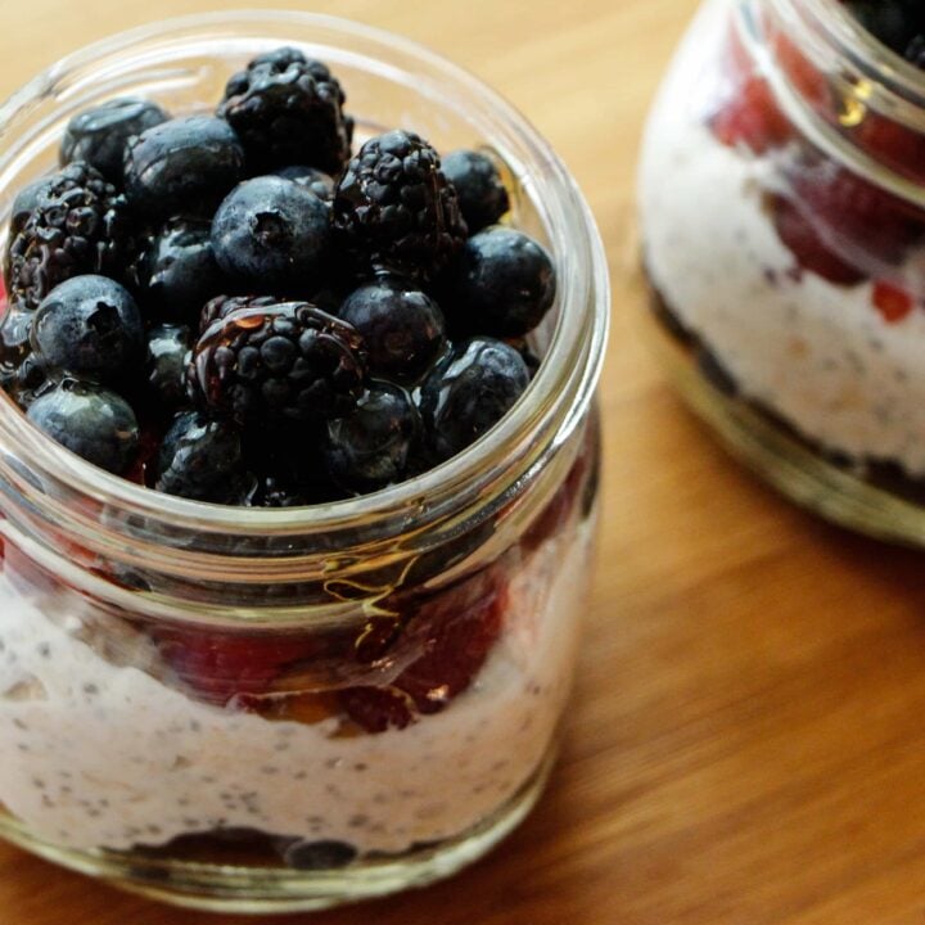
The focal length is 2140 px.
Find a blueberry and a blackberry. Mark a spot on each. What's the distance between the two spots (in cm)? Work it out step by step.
Blueberry: pixel (470, 393), depth ≈ 27.6 cm
Blackberry: pixel (276, 365), depth ≈ 26.0 cm
Offset across the image ≈ 2.4 cm
Depth offset = 27.6 - 26.0 = 1.6 cm
Total distance = √(offset across the image² + depth offset²) = √(2.4² + 1.6²) = 2.9 cm
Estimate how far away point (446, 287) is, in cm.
29.2
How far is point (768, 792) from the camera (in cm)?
35.0
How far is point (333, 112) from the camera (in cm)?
29.9
